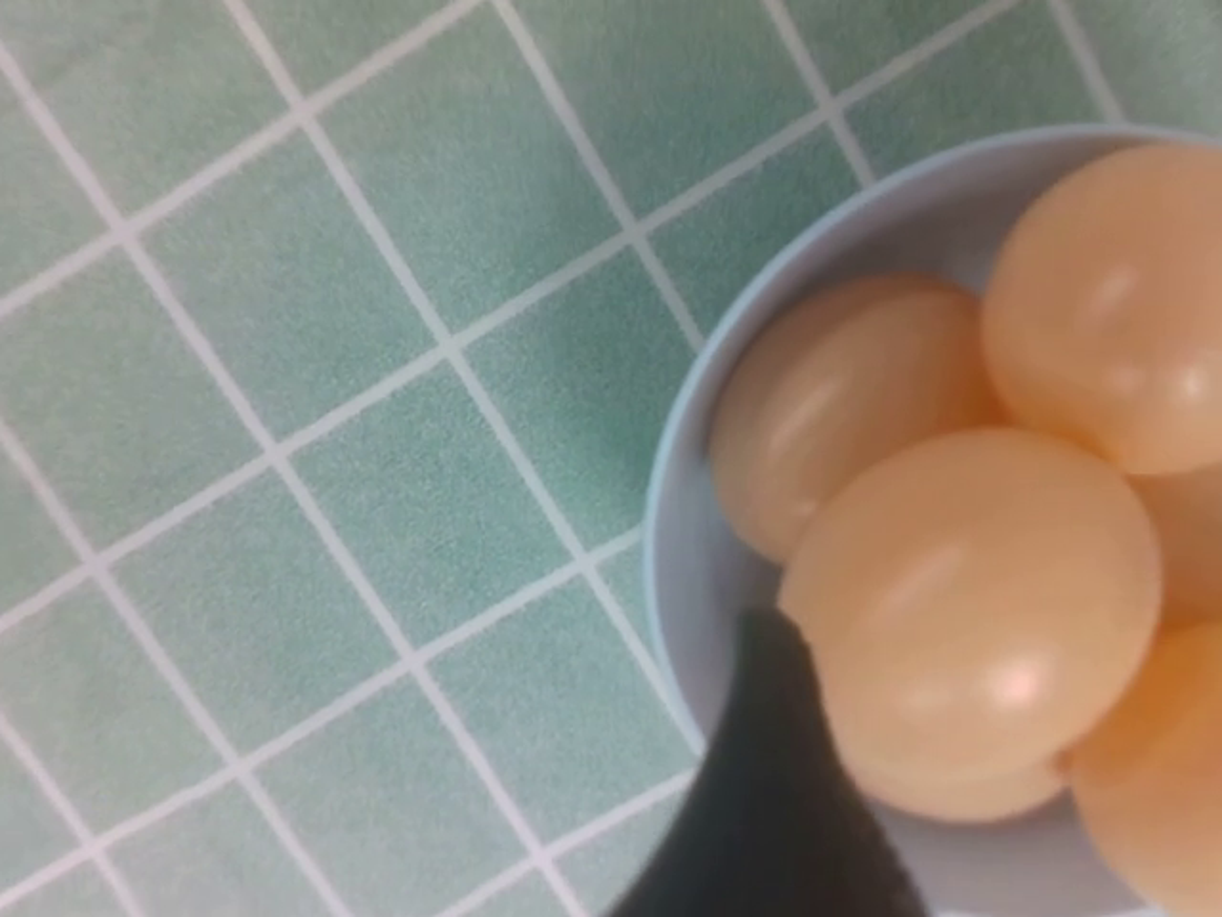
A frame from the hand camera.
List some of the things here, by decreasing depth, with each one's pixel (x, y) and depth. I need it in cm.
orange egg: [993, 799], 18.4 cm
light blue bowl: [949, 214], 18.0 cm
orange egg: [858, 373], 17.2 cm
orange egg: [1186, 511], 16.6 cm
orange egg: [1146, 784], 15.5 cm
orange egg: [1102, 314], 14.1 cm
orange egg: [970, 604], 14.0 cm

